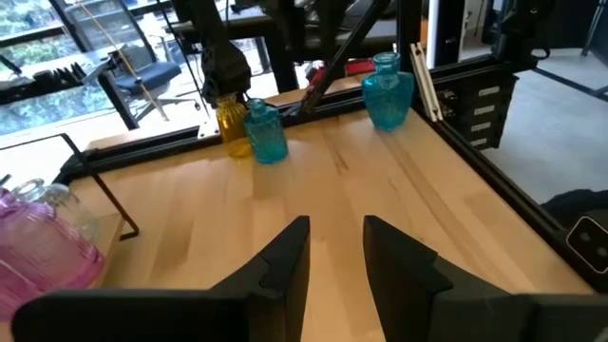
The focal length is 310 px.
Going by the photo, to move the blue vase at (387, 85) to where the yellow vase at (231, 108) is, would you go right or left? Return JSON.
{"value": "left"}
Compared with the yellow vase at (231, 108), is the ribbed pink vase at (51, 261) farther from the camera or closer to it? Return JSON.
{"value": "closer"}
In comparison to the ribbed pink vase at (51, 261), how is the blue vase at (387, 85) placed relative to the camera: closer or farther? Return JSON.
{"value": "farther"}
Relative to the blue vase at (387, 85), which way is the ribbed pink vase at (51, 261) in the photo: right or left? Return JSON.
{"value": "left"}
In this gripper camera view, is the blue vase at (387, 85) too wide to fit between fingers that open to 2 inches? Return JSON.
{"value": true}
